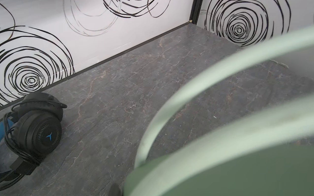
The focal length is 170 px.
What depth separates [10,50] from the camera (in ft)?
1.316

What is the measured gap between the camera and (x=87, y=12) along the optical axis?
1.636 ft

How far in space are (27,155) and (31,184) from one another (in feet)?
0.236

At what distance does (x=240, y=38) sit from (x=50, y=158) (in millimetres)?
807

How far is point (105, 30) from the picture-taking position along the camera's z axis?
1.890 ft

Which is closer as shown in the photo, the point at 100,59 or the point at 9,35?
the point at 9,35

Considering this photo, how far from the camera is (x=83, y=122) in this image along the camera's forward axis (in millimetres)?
423

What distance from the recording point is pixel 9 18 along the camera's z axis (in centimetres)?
36.5

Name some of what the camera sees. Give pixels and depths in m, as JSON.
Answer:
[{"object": "black headset", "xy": [33, 130], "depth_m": 0.296}]

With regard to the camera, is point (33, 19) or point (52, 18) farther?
point (52, 18)

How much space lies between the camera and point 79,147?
38.0 centimetres

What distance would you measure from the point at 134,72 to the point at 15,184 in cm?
43.6

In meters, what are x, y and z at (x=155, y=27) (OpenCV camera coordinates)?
(-0.013, -0.289, 0.733)

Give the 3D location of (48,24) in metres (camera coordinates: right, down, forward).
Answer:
(-0.325, -0.208, 0.437)

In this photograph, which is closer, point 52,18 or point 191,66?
point 52,18

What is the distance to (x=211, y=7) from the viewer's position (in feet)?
2.602

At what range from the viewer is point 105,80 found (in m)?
0.534

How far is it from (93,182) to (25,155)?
0.491 ft
